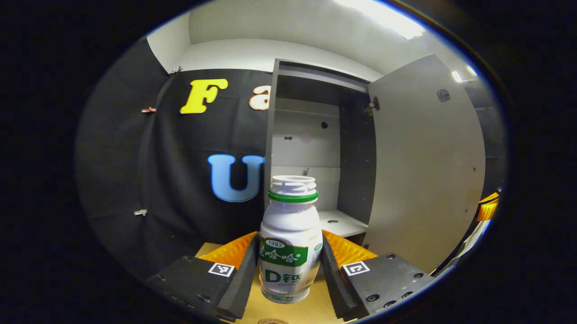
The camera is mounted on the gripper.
### Tell me how far into the scene the white bottle near (288, 243) sits, measured from the camera. Give it in m. Round it. Digits only.
0.09

### Tell me how far into the scene pixel (298, 209) sits, measured from the camera. Give it in m. Round it. Digits only.
0.10

### Tell me how far into the scene pixel (304, 56) sits, measured from the camera. Give it in m. Round it. Digits only.
1.09

### Tell me how far into the scene pixel (401, 147) sits, measured from the camera. Give it in m. Round it. Digits only.
0.30

### Tell me how far into the scene pixel (312, 146) sits, measured from the camera. Give it in m. Round it. Digits only.
0.68

